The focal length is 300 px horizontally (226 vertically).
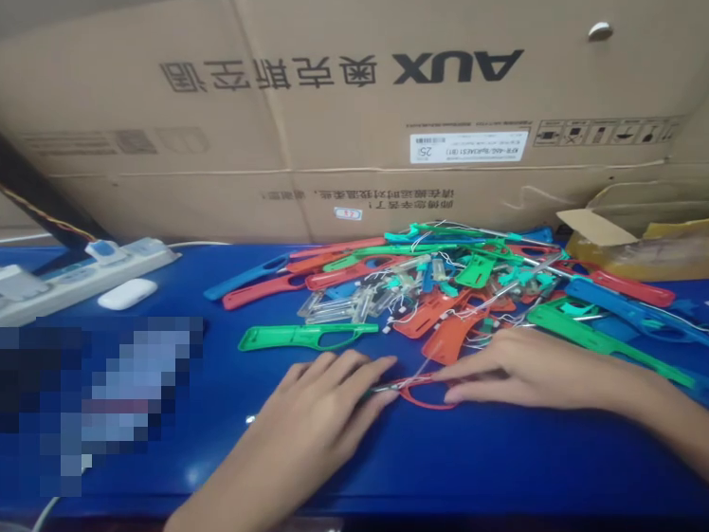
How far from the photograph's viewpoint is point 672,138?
0.308 metres

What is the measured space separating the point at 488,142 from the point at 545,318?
0.945 feet

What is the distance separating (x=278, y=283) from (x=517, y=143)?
0.398m

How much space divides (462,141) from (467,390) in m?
0.356

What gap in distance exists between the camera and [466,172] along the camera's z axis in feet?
1.262

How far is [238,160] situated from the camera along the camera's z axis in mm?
421

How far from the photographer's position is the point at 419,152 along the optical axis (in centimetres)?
36.6

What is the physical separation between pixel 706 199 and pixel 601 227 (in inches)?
8.34

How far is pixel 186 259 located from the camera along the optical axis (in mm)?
540

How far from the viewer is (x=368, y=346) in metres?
0.356

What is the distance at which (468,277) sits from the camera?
38.0 centimetres

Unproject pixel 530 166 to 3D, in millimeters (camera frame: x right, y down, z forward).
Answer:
(234, -176, 361)

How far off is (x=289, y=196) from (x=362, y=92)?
0.707ft

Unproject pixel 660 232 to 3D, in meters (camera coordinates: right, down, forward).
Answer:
(0.340, -0.049, 0.293)

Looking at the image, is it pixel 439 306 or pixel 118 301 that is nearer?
pixel 439 306

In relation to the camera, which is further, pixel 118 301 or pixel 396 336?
pixel 118 301

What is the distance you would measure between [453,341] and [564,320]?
0.438 ft

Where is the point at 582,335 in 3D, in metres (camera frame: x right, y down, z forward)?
(0.247, 0.099, 0.311)

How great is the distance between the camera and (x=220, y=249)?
1.846 feet

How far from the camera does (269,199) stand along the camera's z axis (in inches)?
18.63

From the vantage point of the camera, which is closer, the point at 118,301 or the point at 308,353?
the point at 308,353
